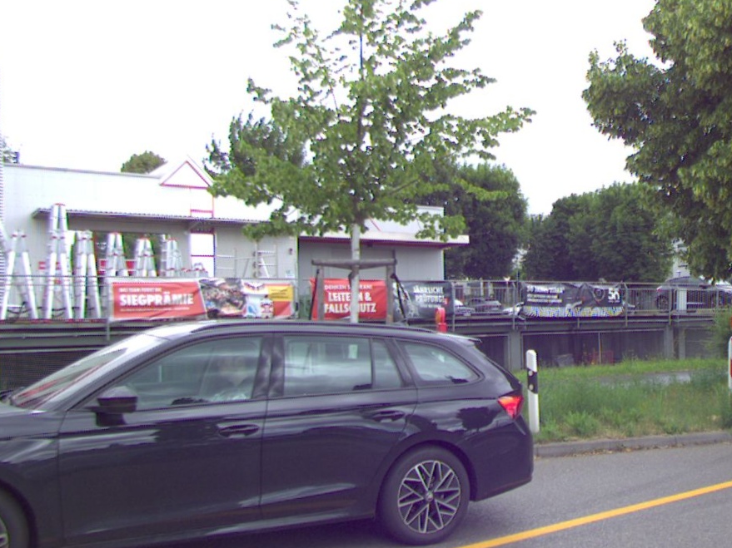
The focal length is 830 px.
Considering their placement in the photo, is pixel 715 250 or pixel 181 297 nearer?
pixel 715 250

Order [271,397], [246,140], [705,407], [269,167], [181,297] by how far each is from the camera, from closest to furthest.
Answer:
[271,397] → [269,167] → [246,140] → [705,407] → [181,297]

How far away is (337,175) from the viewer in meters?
9.65

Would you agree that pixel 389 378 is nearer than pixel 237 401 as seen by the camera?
No

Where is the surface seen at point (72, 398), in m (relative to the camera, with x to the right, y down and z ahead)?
(-1.61, 0.68, 4.94)

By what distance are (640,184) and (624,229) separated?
5025 cm

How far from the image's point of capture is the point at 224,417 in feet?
16.4

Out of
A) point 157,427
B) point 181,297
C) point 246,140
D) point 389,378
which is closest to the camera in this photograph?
point 157,427

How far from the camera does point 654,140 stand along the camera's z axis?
45.8 ft

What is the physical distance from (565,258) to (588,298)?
52.0 m

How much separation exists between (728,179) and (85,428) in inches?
419

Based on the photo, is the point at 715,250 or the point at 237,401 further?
the point at 715,250

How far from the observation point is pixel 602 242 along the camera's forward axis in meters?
64.9

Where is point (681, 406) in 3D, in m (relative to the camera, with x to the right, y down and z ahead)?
(4.42, 1.79, 11.03)

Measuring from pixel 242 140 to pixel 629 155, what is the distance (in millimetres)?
7255

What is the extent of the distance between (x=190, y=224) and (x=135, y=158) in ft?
75.0

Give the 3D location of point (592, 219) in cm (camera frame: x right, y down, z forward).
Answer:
(1993, -471, 7097)

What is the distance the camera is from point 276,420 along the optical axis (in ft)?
16.8

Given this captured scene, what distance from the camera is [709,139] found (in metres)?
13.9

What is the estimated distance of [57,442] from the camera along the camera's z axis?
15.3 feet

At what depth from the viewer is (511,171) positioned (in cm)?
7100

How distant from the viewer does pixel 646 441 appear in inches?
371

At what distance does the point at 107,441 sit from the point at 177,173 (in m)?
35.9
